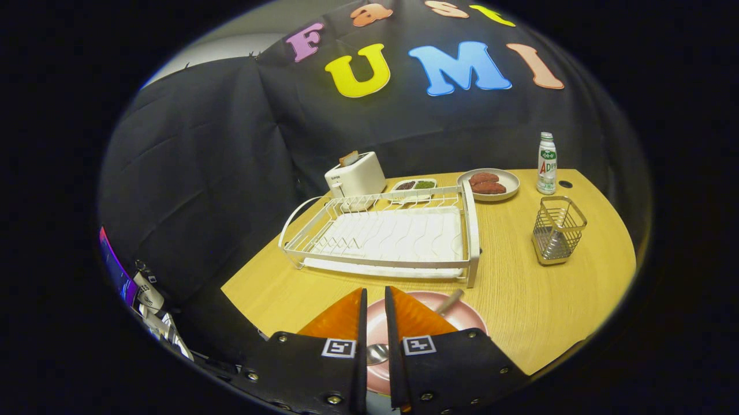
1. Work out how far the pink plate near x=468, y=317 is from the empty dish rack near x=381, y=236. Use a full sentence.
The real-world distance between the pink plate near x=468, y=317 and the empty dish rack near x=381, y=236 is approximately 29.5 centimeters.
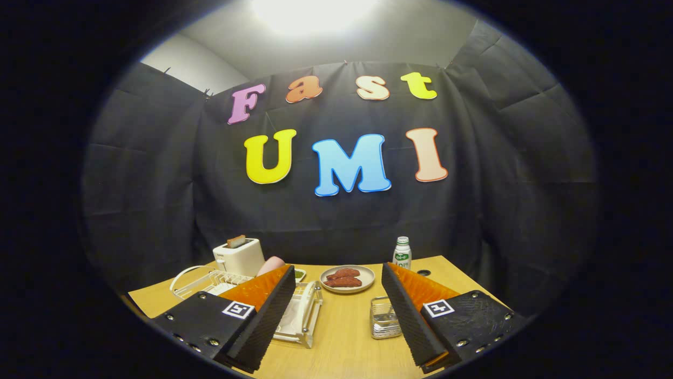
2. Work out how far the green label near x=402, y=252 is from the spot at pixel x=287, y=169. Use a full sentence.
The real-world distance between the green label near x=402, y=252 and the spot at pixel x=287, y=169 is approximately 65.8 centimeters.
